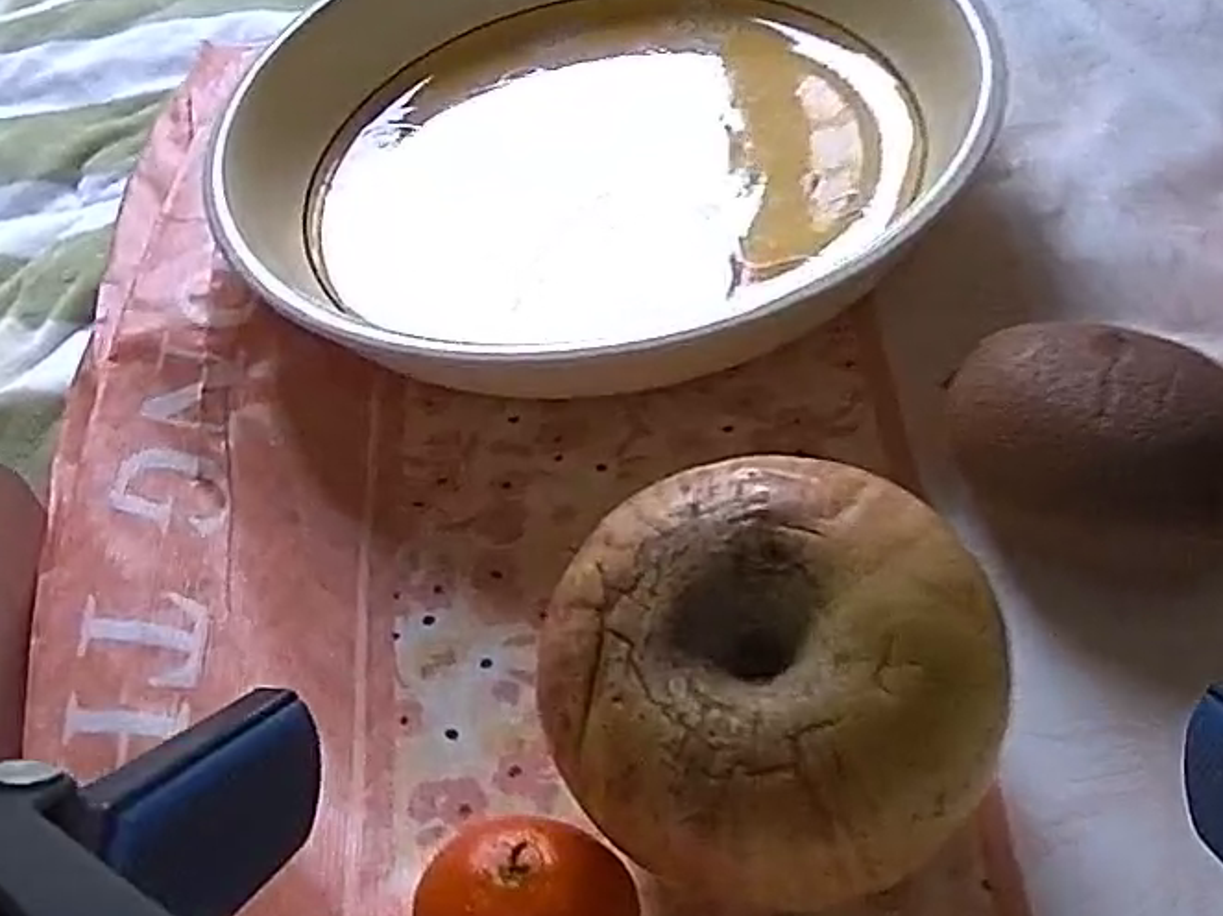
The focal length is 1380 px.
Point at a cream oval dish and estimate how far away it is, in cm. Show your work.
Pixel: (603, 141)
Opposite edges: (210, 214), (1000, 77)
Apparent size = sqrt((1000 - 210)^2 + (214 - 77)^2) = 802 px
Real size ≈ 19.3 cm
Depth = focal length * real size / apparent size = 1380 * 19.3 / 802 = 33.2 cm
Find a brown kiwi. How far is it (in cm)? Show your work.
Pixel: (1116, 449)
Opposite edges: (1071, 560), (1142, 332)
Apparent size = sqrt((1142 - 1071)^2 + (560 - 332)^2) = 239 px
Real size ≈ 4.6 cm
Depth = focal length * real size / apparent size = 1380 * 4.6 / 239 = 26.6 cm
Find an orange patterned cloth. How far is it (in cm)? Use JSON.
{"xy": [276, 508], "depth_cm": 29.1}
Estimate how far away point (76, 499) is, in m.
0.280
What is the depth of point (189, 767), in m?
0.118
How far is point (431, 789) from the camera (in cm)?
24.4
